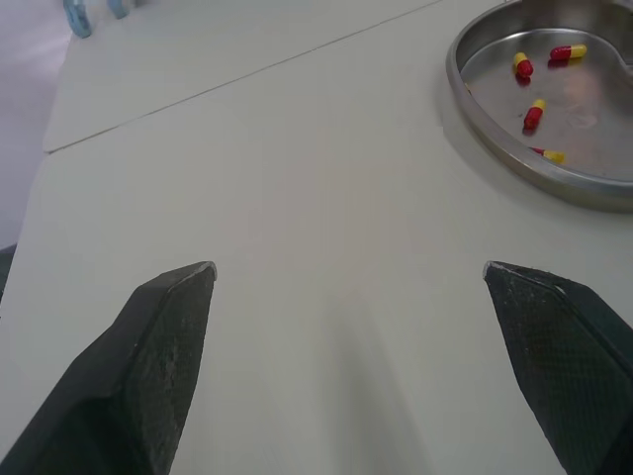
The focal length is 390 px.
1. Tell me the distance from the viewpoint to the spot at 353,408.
15.7 centimeters
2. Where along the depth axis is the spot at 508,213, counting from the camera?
18.8 centimeters
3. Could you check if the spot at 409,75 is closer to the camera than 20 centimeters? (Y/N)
N
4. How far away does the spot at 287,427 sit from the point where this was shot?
15.8 centimeters
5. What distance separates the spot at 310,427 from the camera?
15.7 centimeters
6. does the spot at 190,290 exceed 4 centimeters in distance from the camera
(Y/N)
Y
